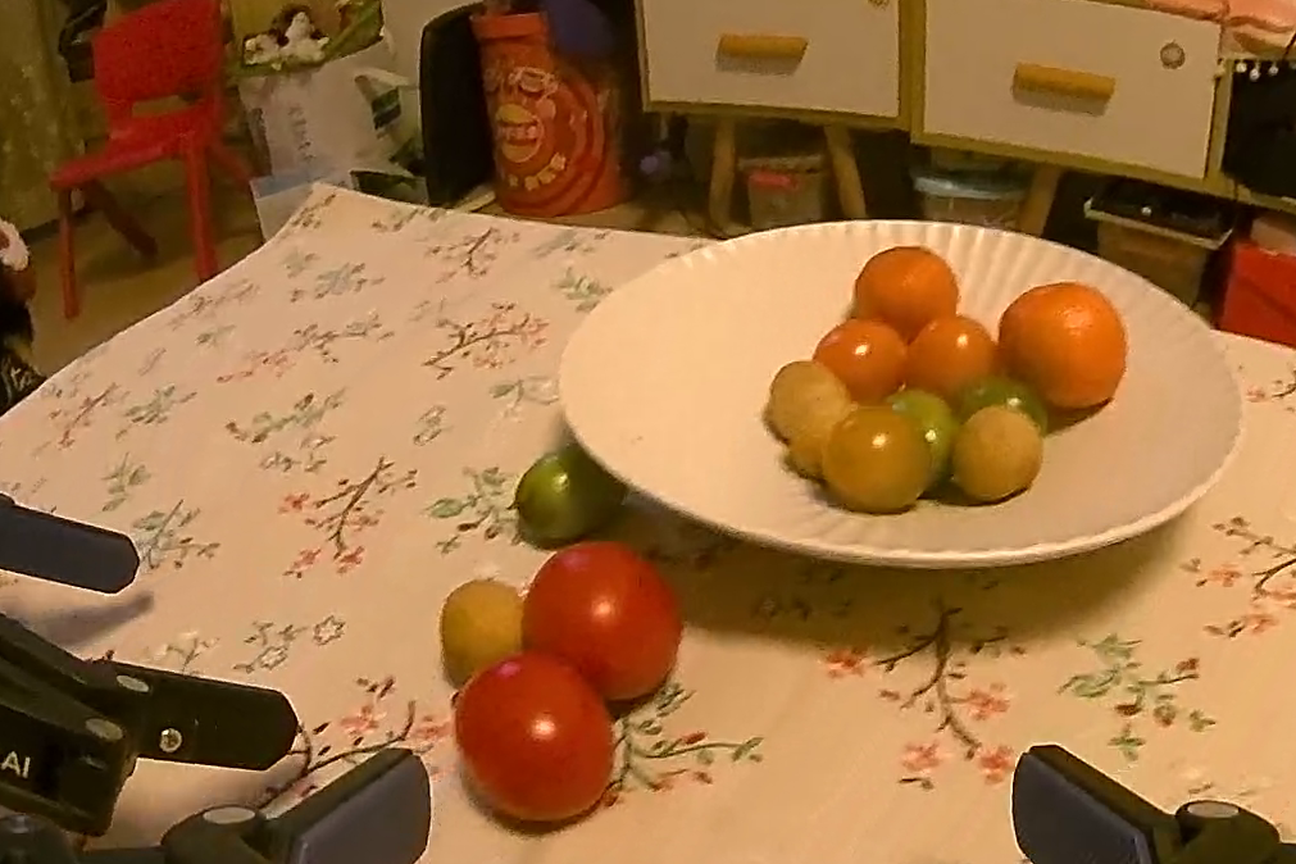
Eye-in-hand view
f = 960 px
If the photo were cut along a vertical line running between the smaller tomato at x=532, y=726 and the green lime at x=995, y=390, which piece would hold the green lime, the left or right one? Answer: Right
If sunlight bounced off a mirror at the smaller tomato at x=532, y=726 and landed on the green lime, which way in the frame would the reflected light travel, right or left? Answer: Right
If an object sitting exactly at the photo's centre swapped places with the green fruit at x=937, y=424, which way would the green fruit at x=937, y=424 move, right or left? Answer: Left
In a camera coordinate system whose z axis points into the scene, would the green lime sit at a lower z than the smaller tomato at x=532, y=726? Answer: No
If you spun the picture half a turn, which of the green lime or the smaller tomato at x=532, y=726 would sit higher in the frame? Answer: The smaller tomato
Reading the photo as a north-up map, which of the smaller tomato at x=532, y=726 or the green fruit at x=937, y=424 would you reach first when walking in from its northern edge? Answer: The green fruit
